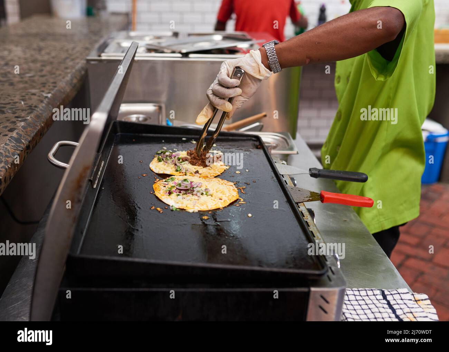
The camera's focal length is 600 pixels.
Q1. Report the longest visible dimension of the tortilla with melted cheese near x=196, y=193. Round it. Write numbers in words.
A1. Seventeen centimetres.

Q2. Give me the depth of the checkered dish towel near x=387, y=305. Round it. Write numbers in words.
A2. One hundred sixteen centimetres.

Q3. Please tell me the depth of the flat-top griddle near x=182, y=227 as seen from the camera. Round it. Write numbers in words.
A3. One hundred twelve centimetres.

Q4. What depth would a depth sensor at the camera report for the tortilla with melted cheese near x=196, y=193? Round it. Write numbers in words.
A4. One hundred twenty-five centimetres.

